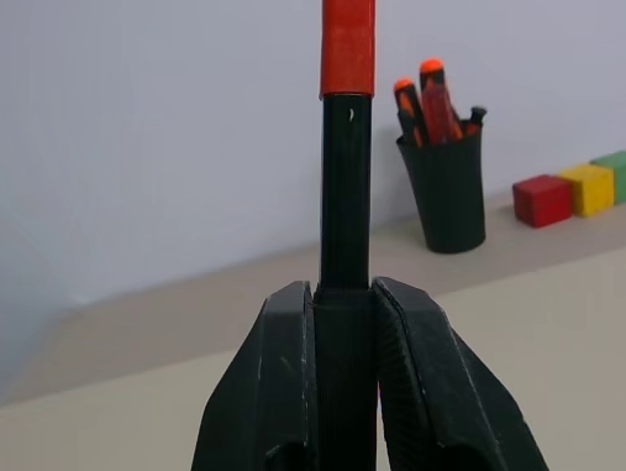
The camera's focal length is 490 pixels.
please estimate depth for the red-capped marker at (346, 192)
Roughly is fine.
I'd say 10 cm.

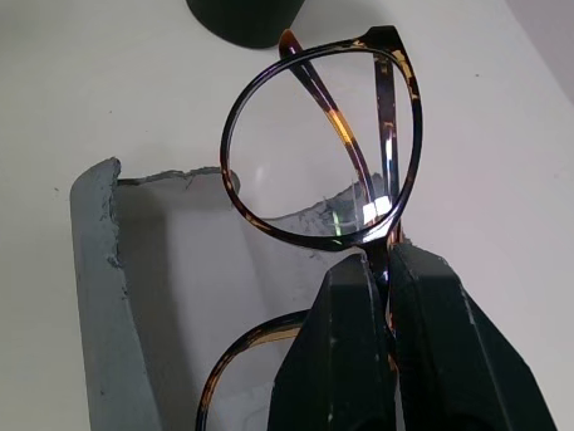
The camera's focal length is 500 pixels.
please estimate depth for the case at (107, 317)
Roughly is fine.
I'd say 13 cm.

